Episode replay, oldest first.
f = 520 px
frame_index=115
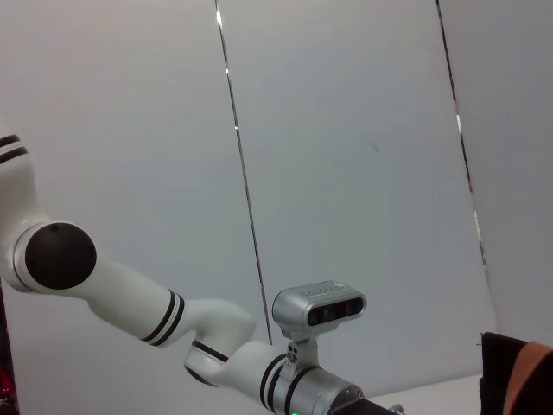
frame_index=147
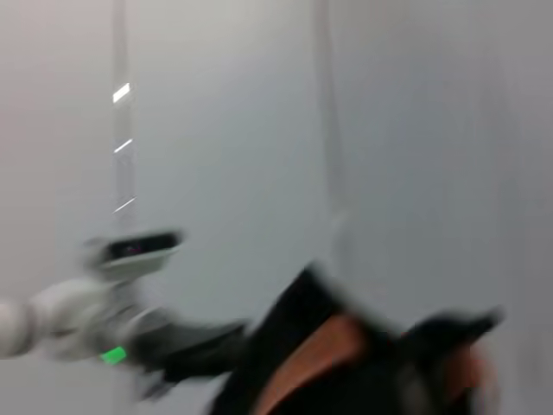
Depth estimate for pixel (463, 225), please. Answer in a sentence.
The depth of pixel (463, 225) is 68.8 centimeters.
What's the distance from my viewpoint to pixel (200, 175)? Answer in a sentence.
The camera sees pixel (200, 175) at a depth of 82.9 centimeters.
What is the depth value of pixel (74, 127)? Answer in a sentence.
Measured from the camera, pixel (74, 127) is 85.5 centimeters away.
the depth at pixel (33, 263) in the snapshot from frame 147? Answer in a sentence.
From the lens, pixel (33, 263) in the snapshot from frame 147 is about 81.6 centimeters away.
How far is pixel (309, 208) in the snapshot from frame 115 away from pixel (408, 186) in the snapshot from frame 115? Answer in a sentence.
The straight-line distance between pixel (309, 208) in the snapshot from frame 115 and pixel (408, 186) in the snapshot from frame 115 is 18.7 centimeters.
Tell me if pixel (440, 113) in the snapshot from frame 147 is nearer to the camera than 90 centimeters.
yes
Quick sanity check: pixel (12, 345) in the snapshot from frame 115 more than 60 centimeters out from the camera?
yes
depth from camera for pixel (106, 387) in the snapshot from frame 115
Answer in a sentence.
Pixel (106, 387) in the snapshot from frame 115 sits 84.4 centimeters from the camera.
